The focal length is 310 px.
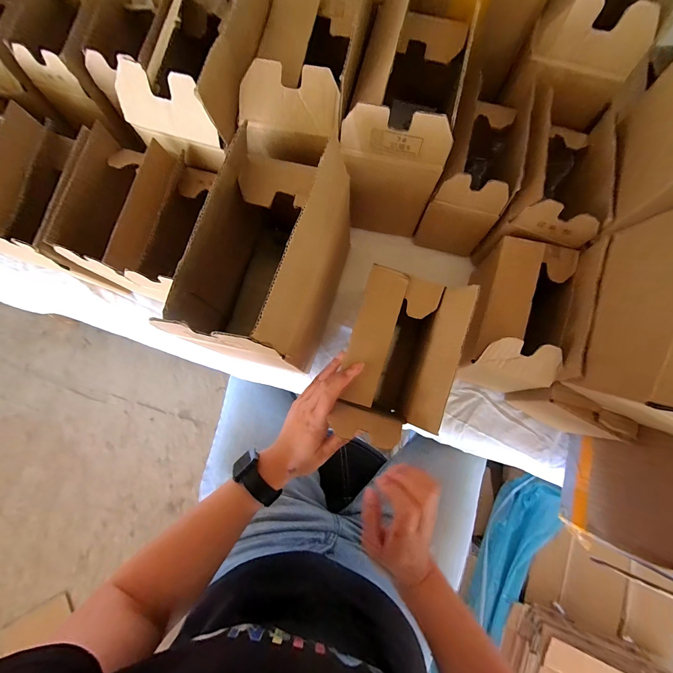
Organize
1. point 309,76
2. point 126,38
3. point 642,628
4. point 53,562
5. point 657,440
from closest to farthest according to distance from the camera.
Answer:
point 657,440, point 309,76, point 126,38, point 642,628, point 53,562

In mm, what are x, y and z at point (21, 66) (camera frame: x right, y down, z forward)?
(-453, -388, 444)

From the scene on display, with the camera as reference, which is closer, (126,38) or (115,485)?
(126,38)

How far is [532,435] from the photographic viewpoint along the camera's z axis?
1.494ft

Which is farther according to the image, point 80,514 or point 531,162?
point 80,514

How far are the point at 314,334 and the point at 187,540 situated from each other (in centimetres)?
27.2

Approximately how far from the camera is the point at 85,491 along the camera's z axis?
1.045m

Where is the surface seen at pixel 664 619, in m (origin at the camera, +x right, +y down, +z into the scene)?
(0.613, 0.530, 0.578)

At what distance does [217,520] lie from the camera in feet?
1.117

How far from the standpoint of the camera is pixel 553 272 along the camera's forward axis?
0.386 metres

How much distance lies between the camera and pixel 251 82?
367mm

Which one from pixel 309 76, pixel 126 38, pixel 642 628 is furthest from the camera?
pixel 642 628

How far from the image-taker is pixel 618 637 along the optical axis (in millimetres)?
588

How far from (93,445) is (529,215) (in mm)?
1397

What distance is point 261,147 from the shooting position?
1.352 feet

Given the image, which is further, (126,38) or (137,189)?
(126,38)

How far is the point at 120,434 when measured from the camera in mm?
1073

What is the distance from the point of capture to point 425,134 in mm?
329

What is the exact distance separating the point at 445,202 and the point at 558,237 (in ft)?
0.471

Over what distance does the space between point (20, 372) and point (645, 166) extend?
189.4 centimetres

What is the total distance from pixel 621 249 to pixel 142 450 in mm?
1312

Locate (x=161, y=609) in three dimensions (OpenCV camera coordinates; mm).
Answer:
(-170, 265, 300)

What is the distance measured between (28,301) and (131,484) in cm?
70.4
